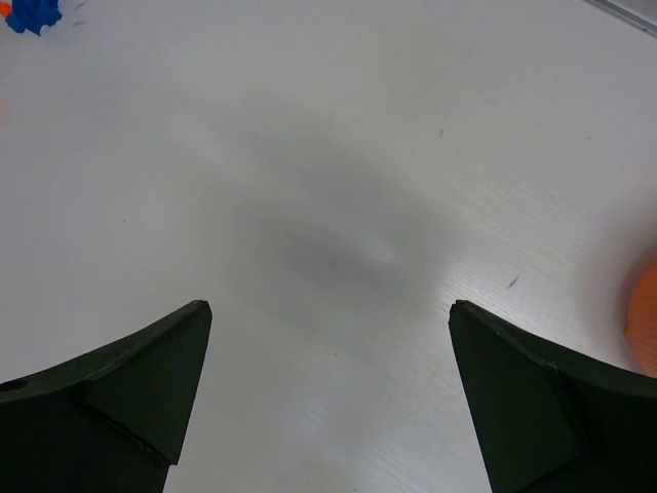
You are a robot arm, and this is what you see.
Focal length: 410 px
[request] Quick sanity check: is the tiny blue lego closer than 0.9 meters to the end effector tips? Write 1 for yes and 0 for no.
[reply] 1
